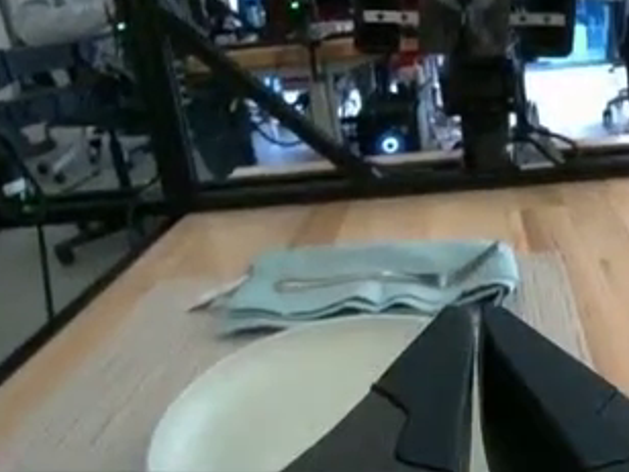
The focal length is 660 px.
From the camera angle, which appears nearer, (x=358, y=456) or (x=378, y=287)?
(x=358, y=456)

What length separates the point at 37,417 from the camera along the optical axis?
18.58 inches

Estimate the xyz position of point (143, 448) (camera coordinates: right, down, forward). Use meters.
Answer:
(-0.098, 0.126, 0.414)

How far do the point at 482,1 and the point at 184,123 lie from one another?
0.45 m

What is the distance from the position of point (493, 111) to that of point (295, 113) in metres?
0.24

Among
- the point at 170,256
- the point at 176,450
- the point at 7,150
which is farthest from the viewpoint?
the point at 7,150

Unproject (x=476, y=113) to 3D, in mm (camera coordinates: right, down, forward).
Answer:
(178, -134, 706)

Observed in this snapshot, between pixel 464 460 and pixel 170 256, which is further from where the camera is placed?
pixel 170 256

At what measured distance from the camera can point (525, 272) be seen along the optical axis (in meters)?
0.54

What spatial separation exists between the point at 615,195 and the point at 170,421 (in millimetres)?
528

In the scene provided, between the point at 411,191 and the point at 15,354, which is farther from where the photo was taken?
the point at 411,191

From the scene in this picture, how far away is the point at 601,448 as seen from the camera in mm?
58

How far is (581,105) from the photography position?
3289mm

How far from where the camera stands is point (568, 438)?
0.06m

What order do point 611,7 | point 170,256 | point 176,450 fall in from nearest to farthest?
point 176,450 < point 170,256 < point 611,7

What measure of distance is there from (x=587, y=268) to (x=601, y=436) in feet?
1.68

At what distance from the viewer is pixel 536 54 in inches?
21.85

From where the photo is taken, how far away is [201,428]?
410mm

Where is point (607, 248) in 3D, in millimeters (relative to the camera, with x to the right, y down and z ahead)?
(262, 11, 560)

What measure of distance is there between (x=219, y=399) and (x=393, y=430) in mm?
378

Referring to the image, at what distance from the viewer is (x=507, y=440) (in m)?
0.08

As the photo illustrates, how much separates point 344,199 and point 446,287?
0.31 metres

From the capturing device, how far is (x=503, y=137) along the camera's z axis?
721 millimetres
